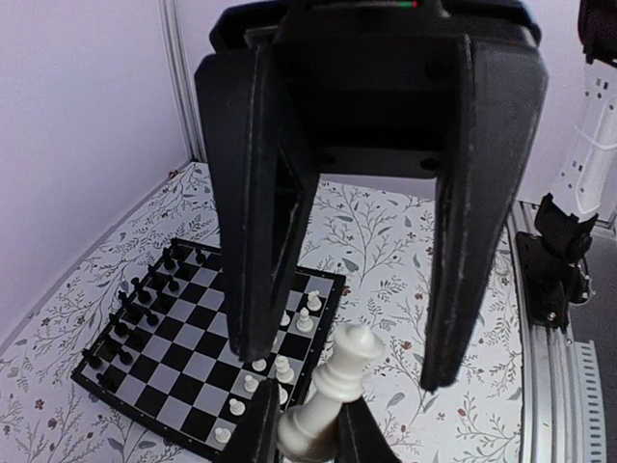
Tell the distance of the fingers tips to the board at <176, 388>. ~11.6 inches
